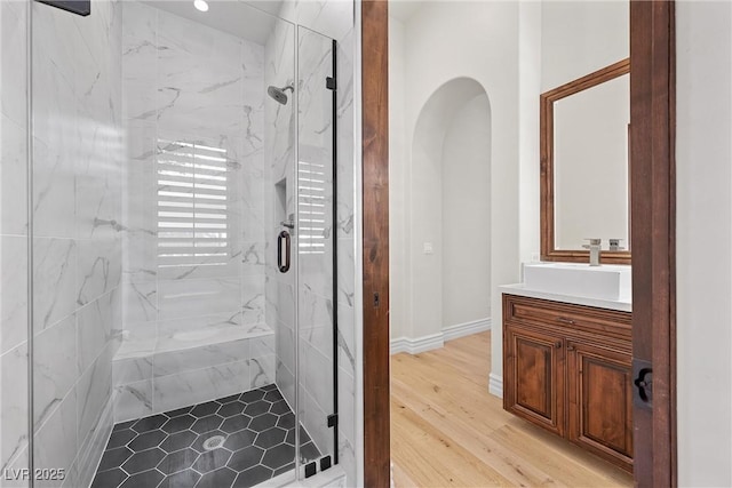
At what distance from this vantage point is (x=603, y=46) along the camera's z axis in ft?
7.06

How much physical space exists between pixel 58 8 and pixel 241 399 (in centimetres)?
173

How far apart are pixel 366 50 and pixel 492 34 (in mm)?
1746

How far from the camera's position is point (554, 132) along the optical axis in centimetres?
241

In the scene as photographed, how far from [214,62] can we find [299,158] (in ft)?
2.70

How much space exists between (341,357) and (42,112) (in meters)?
1.34

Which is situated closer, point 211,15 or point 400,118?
point 211,15

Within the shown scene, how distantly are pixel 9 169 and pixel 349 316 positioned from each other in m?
1.12

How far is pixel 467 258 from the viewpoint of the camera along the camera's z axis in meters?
4.02

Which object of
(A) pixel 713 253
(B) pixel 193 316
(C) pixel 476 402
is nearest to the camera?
(A) pixel 713 253

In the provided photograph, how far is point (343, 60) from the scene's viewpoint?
1.43 meters

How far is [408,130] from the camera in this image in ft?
10.9

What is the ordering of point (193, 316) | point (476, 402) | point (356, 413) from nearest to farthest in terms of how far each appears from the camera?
point (356, 413), point (193, 316), point (476, 402)

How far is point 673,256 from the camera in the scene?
52 centimetres

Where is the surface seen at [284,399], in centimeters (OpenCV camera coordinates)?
(-41, 79, 168)

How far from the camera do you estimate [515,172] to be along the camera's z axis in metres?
2.39

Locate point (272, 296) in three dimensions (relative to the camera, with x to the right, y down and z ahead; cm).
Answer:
(-52, 29, 184)

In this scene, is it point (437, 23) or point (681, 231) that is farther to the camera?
point (437, 23)

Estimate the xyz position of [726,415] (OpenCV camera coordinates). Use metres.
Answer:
(0.52, 0.25, 0.48)

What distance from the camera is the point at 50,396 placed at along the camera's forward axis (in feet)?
3.44

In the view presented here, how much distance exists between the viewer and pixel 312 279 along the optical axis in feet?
5.24

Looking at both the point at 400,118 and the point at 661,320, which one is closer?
the point at 661,320

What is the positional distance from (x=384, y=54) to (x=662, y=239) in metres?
1.20
